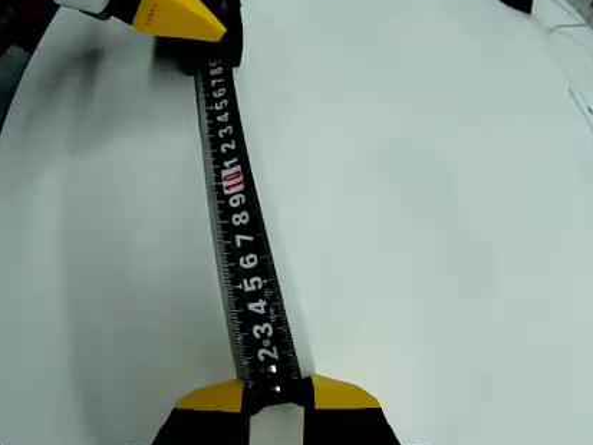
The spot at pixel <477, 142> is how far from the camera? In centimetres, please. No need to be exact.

17cm

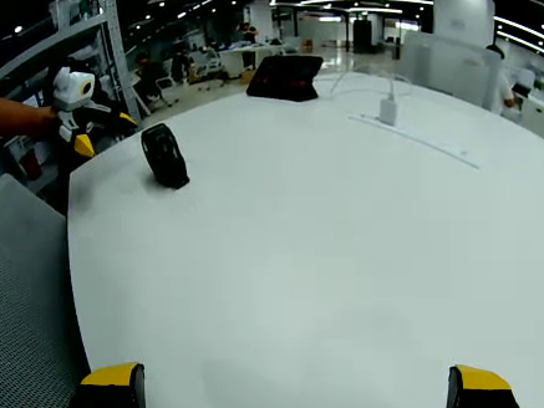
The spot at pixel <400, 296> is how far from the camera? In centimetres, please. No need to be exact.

19cm

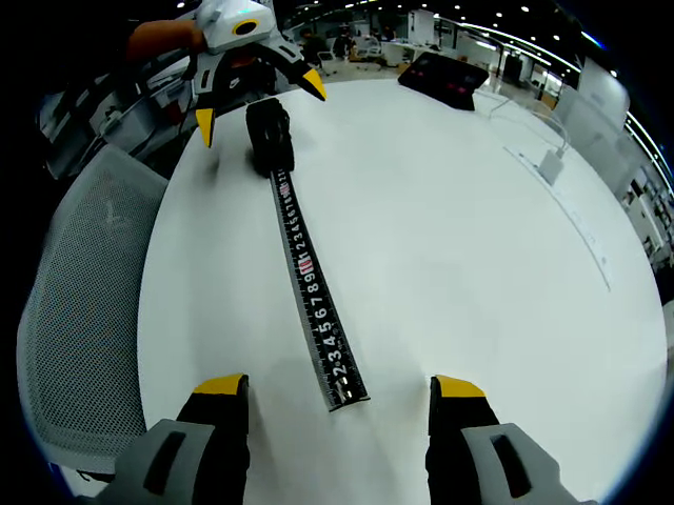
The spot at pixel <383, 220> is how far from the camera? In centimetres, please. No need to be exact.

19cm

